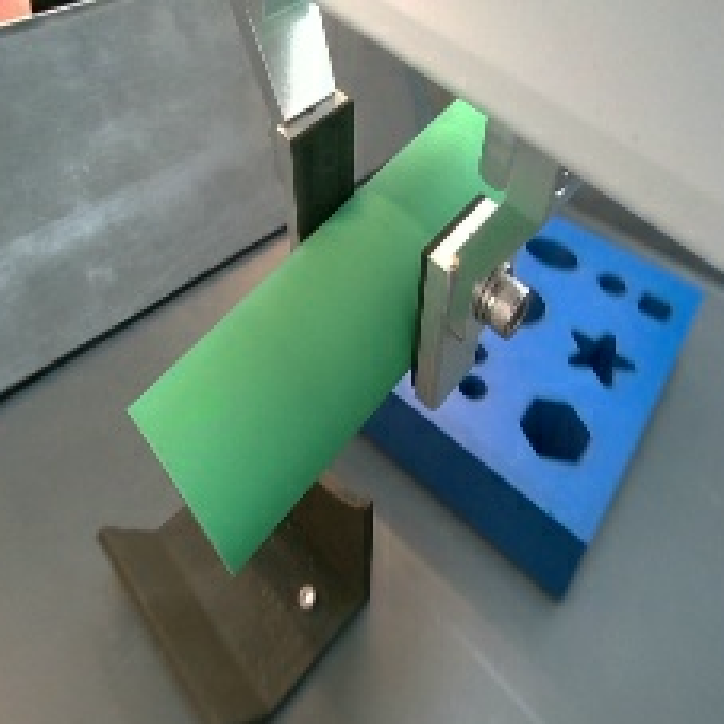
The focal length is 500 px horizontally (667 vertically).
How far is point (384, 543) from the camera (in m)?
0.325
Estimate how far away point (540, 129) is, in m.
0.073
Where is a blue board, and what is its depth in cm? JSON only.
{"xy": [553, 492], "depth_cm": 28.4}
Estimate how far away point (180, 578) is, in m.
0.301
